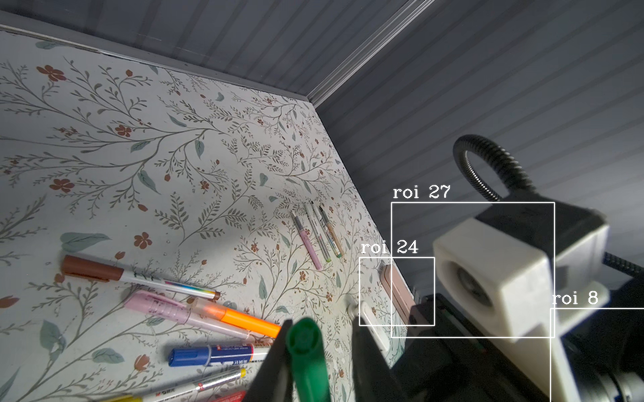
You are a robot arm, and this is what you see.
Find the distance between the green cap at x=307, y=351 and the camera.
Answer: 7.3 centimetres.
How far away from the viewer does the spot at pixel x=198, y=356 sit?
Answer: 22.8 centimetres.
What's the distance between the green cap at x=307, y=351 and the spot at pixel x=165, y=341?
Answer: 23.4 centimetres.
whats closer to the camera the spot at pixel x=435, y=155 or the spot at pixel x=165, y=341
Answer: The spot at pixel x=165, y=341.
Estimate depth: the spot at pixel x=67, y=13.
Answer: 28.1 centimetres.
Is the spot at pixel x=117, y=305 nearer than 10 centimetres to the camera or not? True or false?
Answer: False.
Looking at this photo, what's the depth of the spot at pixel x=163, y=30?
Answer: 35.7 centimetres.
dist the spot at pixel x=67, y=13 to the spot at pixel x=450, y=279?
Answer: 48.6 centimetres.
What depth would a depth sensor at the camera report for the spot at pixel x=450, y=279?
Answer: 9.4 centimetres.
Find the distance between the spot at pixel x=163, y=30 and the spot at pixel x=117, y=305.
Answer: 37.9 centimetres.
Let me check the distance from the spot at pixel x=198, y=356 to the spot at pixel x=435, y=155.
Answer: 71.5 centimetres.
